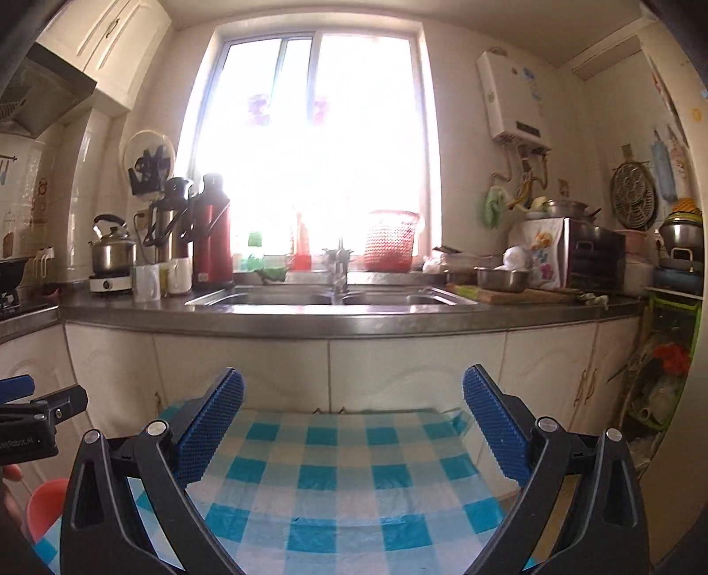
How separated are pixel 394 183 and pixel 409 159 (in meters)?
0.147

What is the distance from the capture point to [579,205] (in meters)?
0.683

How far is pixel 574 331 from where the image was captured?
1.901 feet

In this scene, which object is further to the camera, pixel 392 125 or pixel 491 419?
pixel 392 125

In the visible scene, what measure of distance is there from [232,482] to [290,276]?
792 mm

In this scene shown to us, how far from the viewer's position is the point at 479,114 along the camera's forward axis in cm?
98.7

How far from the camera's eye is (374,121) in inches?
43.19

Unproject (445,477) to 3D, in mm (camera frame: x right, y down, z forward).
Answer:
(136, 279, 327)

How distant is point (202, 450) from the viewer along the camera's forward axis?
0.232ft

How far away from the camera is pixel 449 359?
1.809ft

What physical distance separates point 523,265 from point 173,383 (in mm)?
950

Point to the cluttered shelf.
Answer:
(673, 310)

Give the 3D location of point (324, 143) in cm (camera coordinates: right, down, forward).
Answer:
(-14.3, -67.5, 109.3)

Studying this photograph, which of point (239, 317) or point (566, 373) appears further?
point (566, 373)

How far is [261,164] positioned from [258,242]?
0.388m

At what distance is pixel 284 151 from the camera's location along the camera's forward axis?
108.4cm

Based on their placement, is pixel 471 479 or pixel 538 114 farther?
pixel 538 114

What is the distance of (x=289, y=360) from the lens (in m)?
0.518
